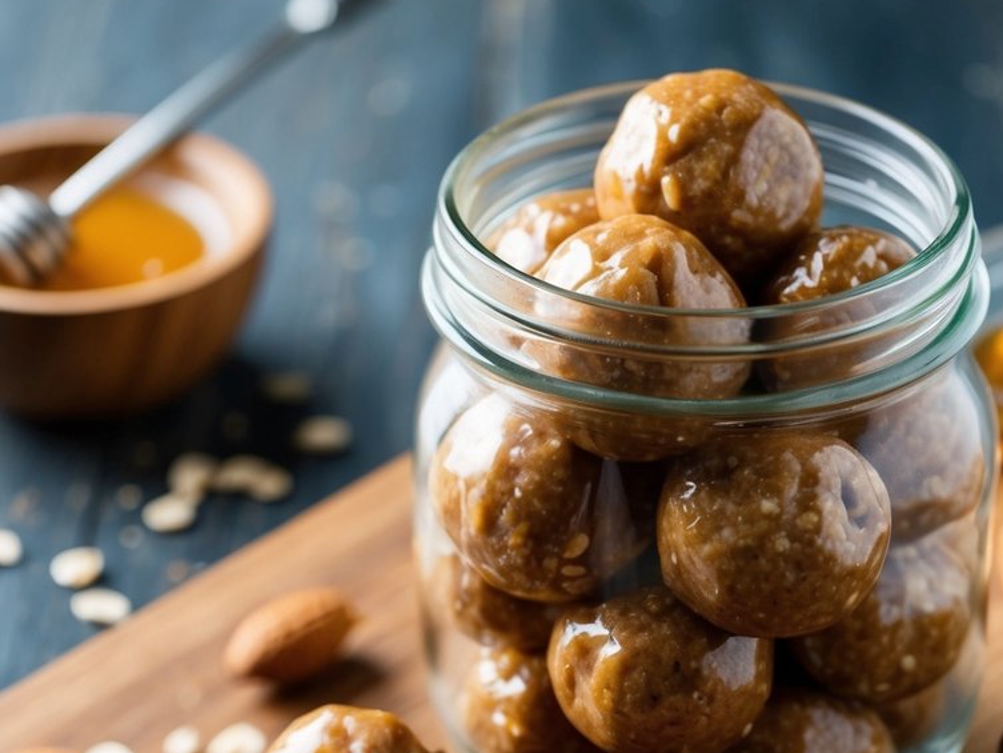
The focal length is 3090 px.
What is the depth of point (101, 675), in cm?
55.8
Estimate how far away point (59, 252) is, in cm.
65.3
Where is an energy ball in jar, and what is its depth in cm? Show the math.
Location: (645, 333)
Opposite edges: (636, 215), (652, 457)
Size in the image = √((652 - 636)² + (457 - 215)²) = 243 px
Real size ≈ 3.6 cm
Depth = focal length · real size / size in the image = 3090 · 3.6 / 243 = 45.8 cm
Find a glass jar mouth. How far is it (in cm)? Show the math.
Location: (829, 321)
Opposite edges: (436, 248), (975, 257)
Size in the image = √((975 - 436)² + (257 - 248)²) = 539 px
Real size ≈ 8.5 cm
Depth = focal length · real size / size in the image = 3090 · 8.5 / 539 = 48.7 cm
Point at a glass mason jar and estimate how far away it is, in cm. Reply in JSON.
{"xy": [648, 505], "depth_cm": 46.5}
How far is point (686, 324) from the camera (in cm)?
44.8
